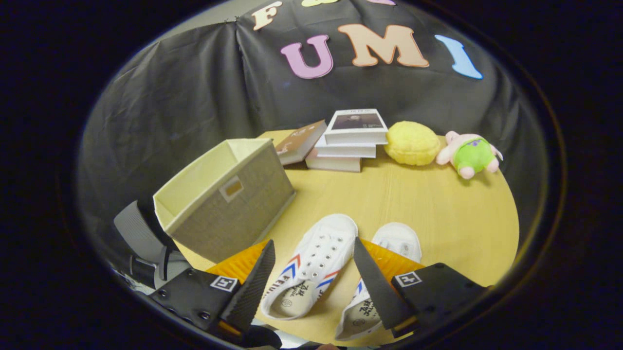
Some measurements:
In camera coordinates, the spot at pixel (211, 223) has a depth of 21cm.
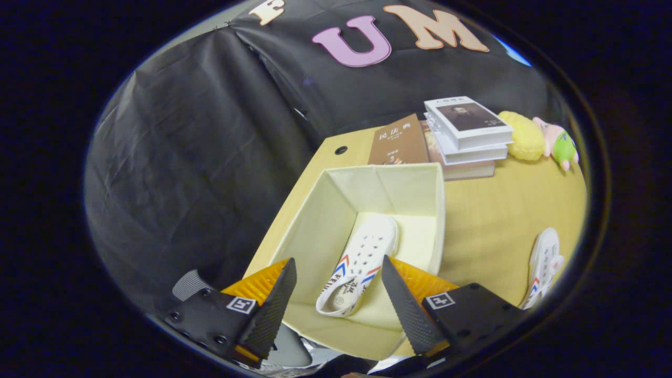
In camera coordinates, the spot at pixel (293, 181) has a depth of 89cm.
